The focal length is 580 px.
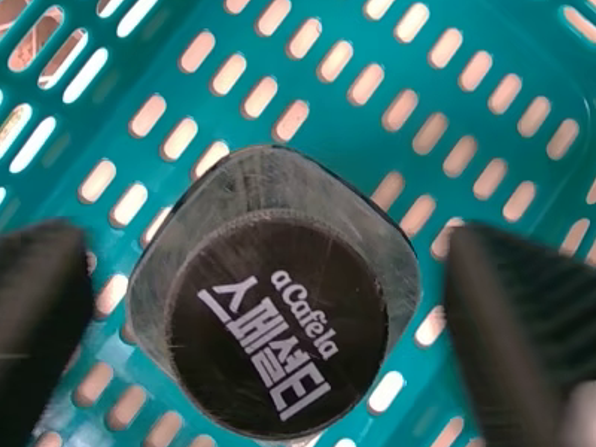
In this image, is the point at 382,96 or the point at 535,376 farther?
the point at 382,96

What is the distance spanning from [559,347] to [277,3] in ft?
0.737

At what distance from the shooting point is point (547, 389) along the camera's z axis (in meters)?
0.077

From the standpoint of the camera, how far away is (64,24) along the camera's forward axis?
19.8cm

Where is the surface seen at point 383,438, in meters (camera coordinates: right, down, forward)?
(0.039, 0.098, 0.272)

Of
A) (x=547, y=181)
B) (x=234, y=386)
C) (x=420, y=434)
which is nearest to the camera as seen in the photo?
(x=234, y=386)

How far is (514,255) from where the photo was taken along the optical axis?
4.17 inches

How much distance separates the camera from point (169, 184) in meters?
0.265

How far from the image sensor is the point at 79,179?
0.262m

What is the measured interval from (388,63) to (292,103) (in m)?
0.049

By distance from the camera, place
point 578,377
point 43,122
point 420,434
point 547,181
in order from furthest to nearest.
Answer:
1. point 547,181
2. point 420,434
3. point 43,122
4. point 578,377

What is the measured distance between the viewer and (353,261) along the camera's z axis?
0.102m

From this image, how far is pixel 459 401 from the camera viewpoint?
0.245 m

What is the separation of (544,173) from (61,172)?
22.3 cm

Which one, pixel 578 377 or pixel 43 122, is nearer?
pixel 578 377

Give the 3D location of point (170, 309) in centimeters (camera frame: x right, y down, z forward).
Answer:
(-2.2, 1.4, 10.1)

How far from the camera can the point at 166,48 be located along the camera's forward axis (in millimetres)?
262

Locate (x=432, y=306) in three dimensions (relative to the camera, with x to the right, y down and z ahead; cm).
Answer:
(6.3, 3.8, 27.3)

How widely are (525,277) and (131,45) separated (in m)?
0.197

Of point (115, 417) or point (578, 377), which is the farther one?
point (115, 417)

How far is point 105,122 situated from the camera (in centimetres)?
26.1

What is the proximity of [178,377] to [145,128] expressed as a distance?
7.25 inches

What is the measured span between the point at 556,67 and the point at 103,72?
0.207 m
